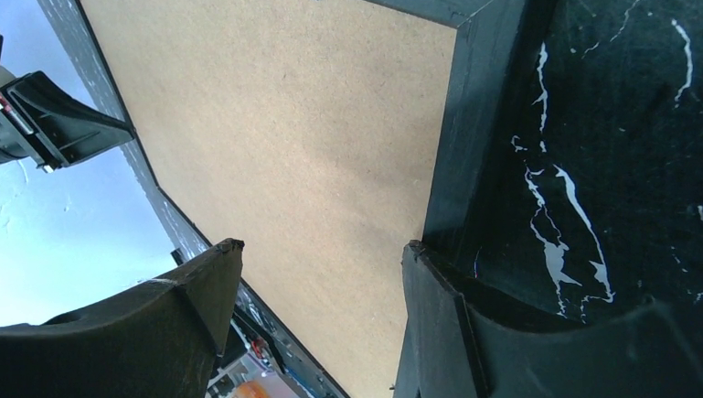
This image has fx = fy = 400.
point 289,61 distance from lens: 16.4 cm.
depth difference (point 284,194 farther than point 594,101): 13.7 cm.
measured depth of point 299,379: 51.8 cm.
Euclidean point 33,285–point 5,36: 40.9 cm.
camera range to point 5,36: 59.2 cm.
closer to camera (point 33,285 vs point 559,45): Point 559,45.
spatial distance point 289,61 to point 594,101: 11.3 cm.
